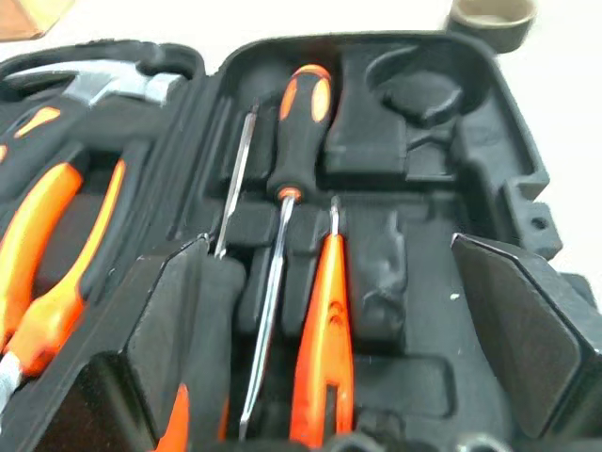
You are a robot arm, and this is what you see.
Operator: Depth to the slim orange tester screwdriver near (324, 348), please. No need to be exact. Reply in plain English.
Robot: Maybe 4 inches.
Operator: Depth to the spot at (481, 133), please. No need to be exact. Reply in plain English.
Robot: Maybe 6 inches.
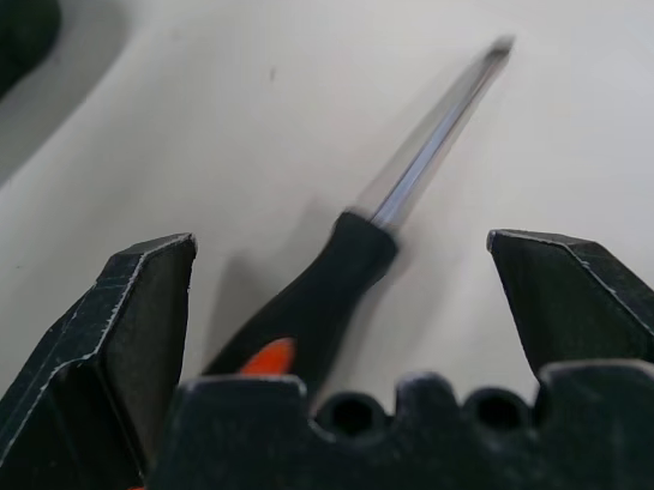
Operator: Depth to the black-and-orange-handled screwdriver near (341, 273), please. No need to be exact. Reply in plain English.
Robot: Maybe 5 inches.
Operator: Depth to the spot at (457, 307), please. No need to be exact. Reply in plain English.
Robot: Maybe 5 inches.
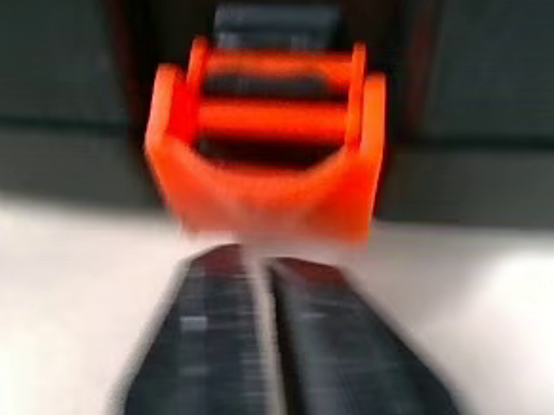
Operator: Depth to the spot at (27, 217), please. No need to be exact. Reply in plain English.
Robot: Maybe 5 inches.
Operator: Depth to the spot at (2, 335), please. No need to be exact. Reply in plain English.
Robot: Maybe 5 inches.
